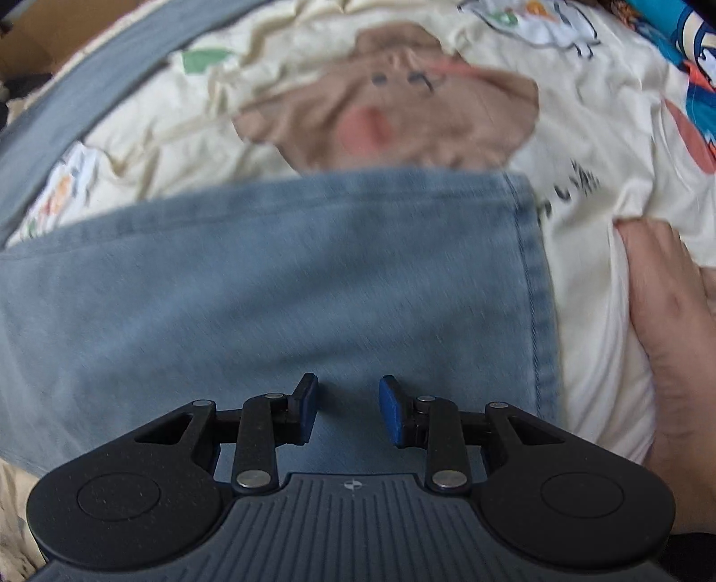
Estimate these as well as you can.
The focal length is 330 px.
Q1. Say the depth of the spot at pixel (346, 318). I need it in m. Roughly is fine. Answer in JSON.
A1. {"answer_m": 0.18}

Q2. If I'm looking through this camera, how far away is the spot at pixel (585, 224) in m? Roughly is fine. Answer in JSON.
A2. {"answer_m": 0.18}

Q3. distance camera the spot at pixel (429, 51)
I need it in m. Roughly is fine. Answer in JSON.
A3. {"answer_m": 0.21}

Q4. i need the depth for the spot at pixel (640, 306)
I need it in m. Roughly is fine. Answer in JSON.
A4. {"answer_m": 0.16}

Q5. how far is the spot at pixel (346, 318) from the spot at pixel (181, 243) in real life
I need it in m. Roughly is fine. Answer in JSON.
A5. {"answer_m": 0.12}

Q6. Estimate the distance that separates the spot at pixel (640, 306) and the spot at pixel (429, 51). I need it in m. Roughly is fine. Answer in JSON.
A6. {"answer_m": 0.25}

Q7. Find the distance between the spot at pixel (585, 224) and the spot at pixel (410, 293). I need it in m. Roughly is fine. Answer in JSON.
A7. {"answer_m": 0.13}

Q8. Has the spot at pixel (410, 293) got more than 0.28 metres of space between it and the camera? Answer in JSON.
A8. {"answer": false}

